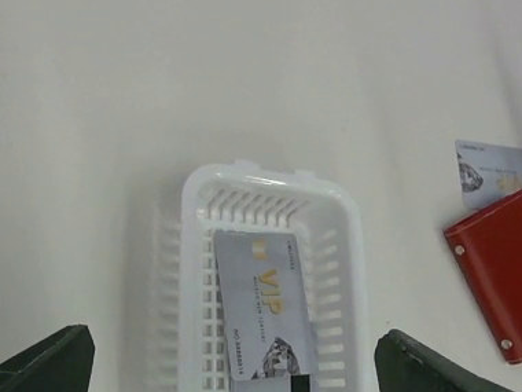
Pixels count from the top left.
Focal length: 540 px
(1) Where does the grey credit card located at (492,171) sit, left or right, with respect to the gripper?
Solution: Right.
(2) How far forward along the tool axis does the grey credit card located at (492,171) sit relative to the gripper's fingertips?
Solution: 24.3 cm.
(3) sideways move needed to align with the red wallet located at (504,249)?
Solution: 19.2 cm right.
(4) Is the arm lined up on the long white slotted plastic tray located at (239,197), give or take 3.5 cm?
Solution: No.
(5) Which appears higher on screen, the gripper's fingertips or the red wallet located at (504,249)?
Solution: The red wallet located at (504,249).
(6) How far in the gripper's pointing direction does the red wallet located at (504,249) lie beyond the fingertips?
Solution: 17.5 cm.
